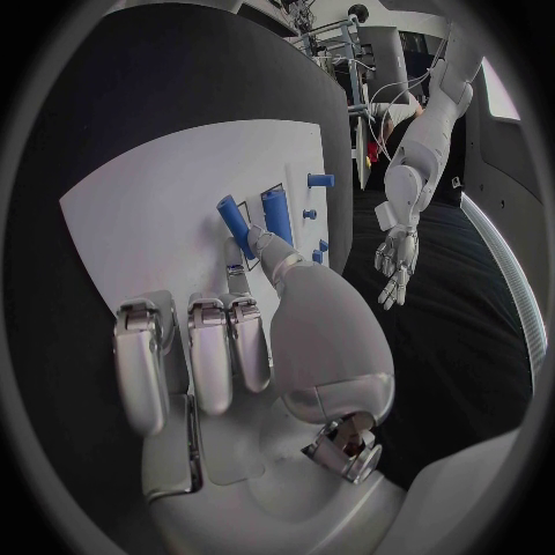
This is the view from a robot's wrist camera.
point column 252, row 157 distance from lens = 14.9 centimeters
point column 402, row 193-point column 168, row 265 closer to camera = Point column 168, row 265
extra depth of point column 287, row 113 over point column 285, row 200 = 2.6 centimeters
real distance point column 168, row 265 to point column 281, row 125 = 19.8 centimeters
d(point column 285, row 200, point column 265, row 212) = 2.4 centimeters
